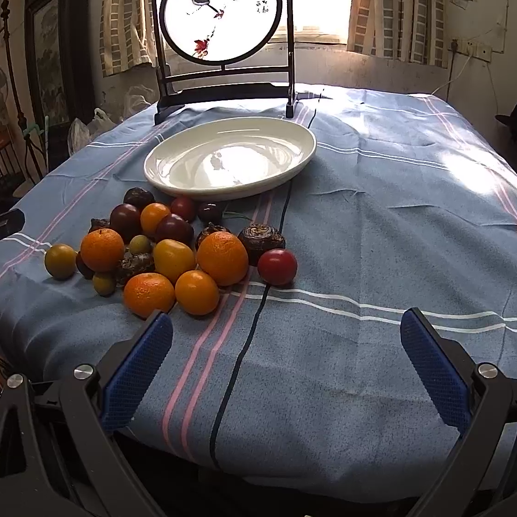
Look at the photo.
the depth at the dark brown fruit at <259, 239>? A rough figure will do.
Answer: 0.25 m
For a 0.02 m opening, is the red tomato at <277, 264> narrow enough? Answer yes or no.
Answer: no
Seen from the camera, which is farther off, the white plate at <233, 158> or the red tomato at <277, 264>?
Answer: the white plate
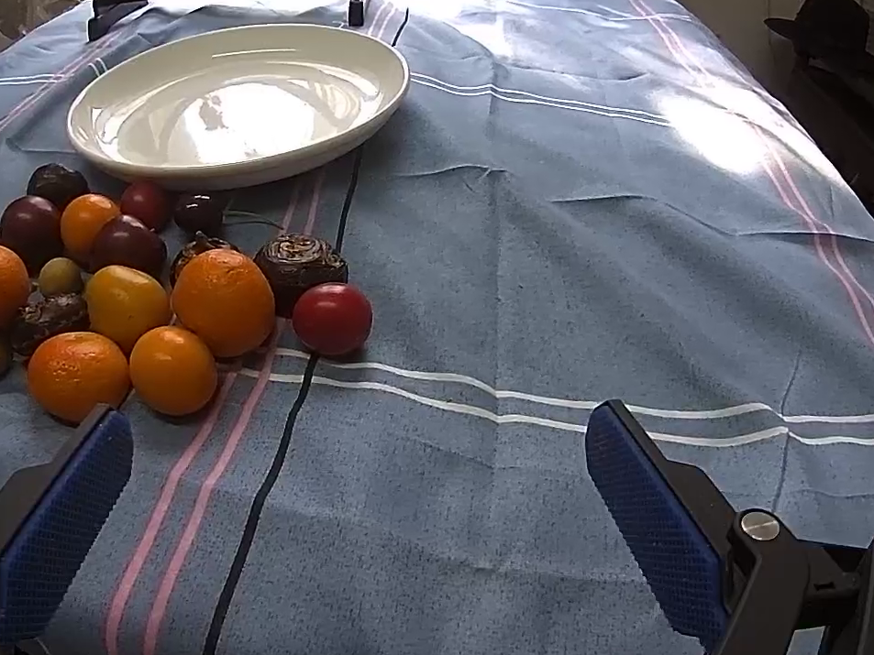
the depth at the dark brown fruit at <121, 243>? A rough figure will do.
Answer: 0.26 m
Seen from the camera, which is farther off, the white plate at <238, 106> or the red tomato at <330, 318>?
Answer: the white plate
